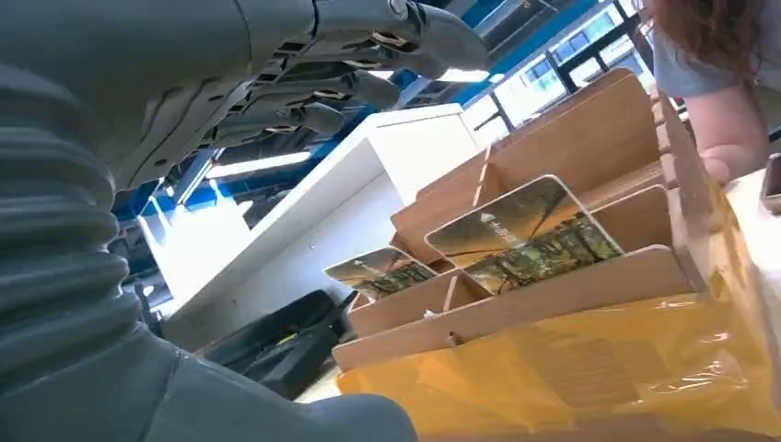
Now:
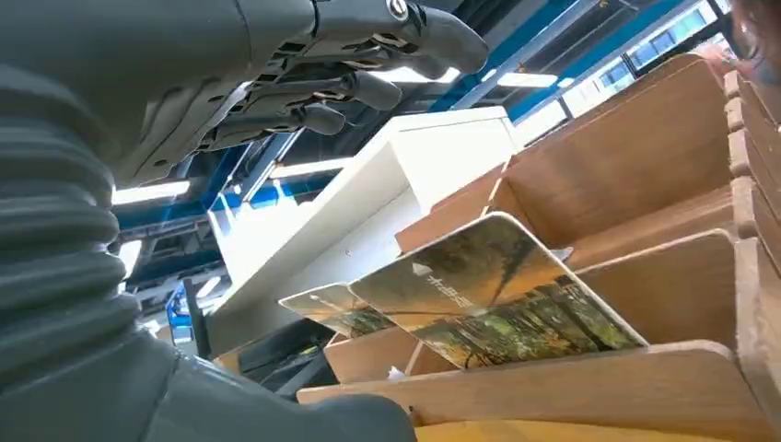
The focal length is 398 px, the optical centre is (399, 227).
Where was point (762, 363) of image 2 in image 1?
[686, 250]
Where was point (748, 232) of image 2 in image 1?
[673, 185]
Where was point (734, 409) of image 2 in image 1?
[672, 278]
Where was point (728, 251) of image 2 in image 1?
[663, 197]
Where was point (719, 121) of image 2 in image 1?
[648, 117]
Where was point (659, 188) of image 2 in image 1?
[607, 167]
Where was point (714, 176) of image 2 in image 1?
[643, 156]
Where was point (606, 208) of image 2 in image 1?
[568, 184]
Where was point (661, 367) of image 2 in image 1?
[633, 263]
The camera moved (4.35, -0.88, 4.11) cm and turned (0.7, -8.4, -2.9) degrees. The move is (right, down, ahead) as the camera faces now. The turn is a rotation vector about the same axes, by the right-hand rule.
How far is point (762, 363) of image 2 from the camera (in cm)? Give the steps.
Match in image 1: (686, 250)
Lens distortion: small
Corrected for the turn = (686, 250) rotated by (-0.7, 8.4, 2.9) degrees = (784, 276)
Parallax in y = 276 - 363 = -87 px
Pixels from centre = 276 - 227 = 49 px
Depth = (focal length × move down - pixels from centre × move ahead) / parallax = (398 × (-0.88) - 49 × 4.11) / (-87) = (-350.24 - 201.39) / (-87) = -551.63 / (-87) = 6.3 cm
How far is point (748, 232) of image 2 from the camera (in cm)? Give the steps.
Match in image 1: (673, 185)
Lens distortion: small
Corrected for the turn = (673, 185) rotated by (-0.7, 8.4, 2.9) degrees = (771, 202)
Parallax in y = 202 - 232 = -30 px
Pixels from centre = 202 - 227 = -25 px
Depth = (focal length × move down - pixels from centre × move ahead) / parallax = (398 × (-0.88) - (-25) × 4.11) / (-30) = (-350.24 - (-102.75)) / (-30) = -247.49 / (-30) = 8.2 cm
